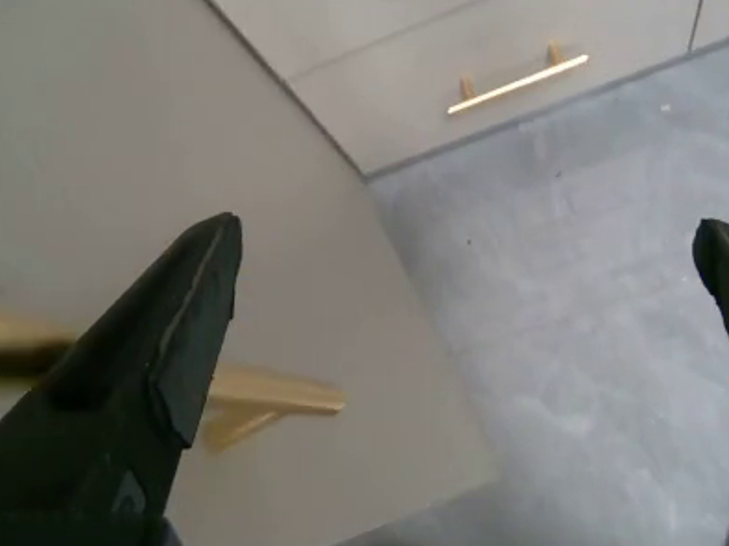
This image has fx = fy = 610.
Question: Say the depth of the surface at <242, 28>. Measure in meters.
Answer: The depth is 0.461 meters.

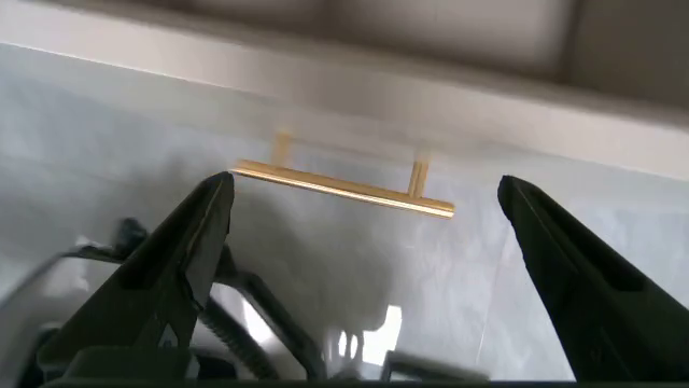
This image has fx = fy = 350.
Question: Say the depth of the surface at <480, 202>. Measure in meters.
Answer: The depth is 0.652 meters.

